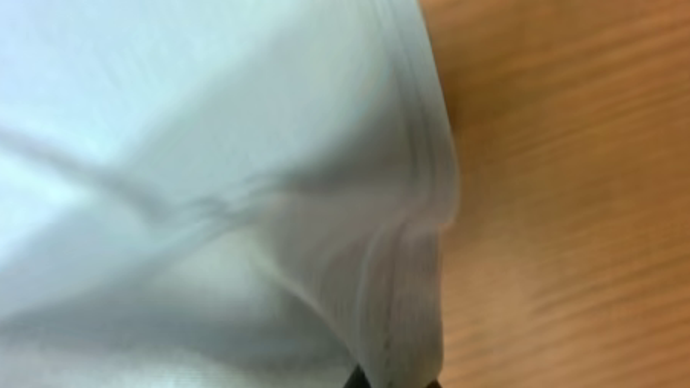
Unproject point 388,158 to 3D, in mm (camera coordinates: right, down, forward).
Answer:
(18, -14, 194)

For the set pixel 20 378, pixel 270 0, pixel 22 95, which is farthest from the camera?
pixel 20 378

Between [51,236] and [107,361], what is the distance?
6.3 centimetres

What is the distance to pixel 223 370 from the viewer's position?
0.749 feet

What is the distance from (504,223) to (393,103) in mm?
68

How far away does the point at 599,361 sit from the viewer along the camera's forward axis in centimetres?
21.8

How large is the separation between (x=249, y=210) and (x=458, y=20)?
0.109 m

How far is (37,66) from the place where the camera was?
0.199 metres

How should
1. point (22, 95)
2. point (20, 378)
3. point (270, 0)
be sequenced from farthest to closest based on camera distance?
1. point (20, 378)
2. point (22, 95)
3. point (270, 0)

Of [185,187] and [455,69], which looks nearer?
[455,69]

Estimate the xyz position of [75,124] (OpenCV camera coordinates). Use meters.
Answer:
(-0.105, -0.027, 0.204)

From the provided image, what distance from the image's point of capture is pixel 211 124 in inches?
7.81

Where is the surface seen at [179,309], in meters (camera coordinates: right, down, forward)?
(-0.072, 0.051, 0.224)

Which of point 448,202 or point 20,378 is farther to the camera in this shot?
point 20,378

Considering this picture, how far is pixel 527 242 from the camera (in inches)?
7.97

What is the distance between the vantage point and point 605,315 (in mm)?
210

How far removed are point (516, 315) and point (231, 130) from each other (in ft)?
0.476

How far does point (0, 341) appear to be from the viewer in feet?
0.791

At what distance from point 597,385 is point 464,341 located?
0.069m

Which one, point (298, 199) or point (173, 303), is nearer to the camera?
point (298, 199)

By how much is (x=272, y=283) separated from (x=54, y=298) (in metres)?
0.100

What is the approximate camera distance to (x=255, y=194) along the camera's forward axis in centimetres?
20.4

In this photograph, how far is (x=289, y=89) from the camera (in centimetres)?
19.1
